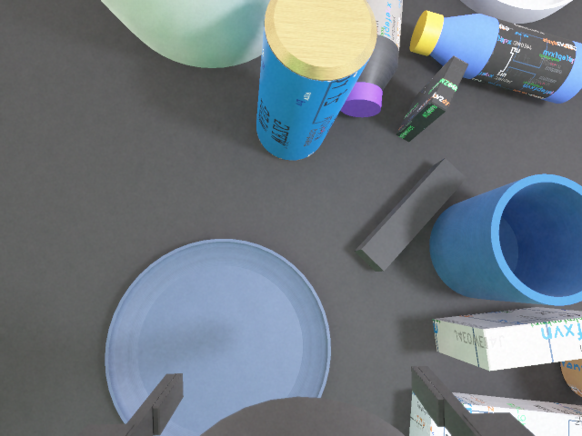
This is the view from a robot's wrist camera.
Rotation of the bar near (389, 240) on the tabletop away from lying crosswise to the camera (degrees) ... 46
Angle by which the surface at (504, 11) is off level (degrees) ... 84
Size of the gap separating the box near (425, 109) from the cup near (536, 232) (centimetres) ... 6.0
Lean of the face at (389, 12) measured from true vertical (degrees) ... 67
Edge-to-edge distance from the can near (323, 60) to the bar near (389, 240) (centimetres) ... 7.4
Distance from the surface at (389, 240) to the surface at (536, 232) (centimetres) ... 11.0
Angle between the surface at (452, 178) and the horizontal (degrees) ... 0
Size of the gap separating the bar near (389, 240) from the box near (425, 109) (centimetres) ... 2.7
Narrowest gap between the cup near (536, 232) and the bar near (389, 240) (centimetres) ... 0.8
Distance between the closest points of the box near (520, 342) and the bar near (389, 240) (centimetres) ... 5.5
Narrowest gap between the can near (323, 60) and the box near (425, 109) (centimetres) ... 5.8
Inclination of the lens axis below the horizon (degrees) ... 79
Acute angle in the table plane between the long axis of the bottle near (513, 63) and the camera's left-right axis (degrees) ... 13
